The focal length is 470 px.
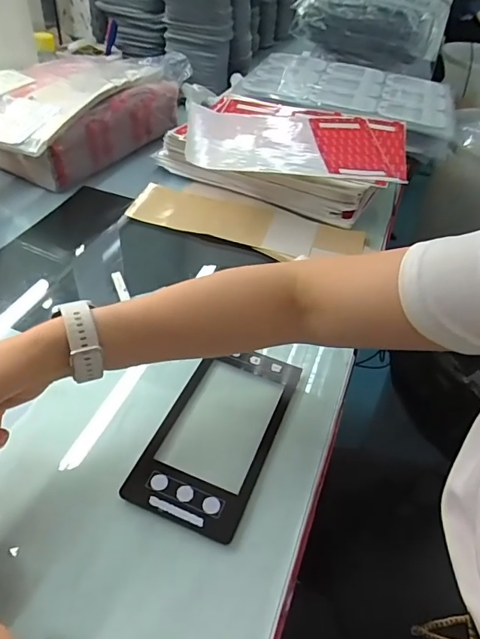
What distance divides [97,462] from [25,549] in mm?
85

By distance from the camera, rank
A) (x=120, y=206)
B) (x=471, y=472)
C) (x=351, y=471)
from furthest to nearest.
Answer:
(x=120, y=206)
(x=351, y=471)
(x=471, y=472)

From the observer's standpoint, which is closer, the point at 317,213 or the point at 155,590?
the point at 155,590

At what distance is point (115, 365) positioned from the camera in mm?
378

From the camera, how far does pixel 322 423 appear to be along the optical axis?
0.469 metres

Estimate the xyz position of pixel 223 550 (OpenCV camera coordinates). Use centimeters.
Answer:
(-1.3, 17.9, 36.7)

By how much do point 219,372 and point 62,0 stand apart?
97.0cm

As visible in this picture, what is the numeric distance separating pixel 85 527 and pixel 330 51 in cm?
134.7

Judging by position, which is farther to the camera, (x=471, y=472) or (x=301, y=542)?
(x=301, y=542)

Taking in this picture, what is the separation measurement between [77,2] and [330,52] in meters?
0.666

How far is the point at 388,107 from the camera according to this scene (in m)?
0.992

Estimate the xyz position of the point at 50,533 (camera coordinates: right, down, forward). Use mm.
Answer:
(-145, 164, 362)

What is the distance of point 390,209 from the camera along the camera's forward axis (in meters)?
0.797

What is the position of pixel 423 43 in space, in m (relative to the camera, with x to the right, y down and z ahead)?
(0.497, -0.748, 1.285)

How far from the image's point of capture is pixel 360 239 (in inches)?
27.75

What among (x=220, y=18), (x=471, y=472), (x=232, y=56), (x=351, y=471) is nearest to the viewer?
(x=471, y=472)

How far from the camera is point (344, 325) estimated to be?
0.392 meters

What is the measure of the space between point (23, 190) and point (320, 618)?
0.695 metres

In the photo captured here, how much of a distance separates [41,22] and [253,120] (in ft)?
1.767

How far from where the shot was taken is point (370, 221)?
0.808 metres

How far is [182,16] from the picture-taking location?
97.2 cm

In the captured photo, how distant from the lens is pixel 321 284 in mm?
384

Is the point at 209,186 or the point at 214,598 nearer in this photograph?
the point at 214,598
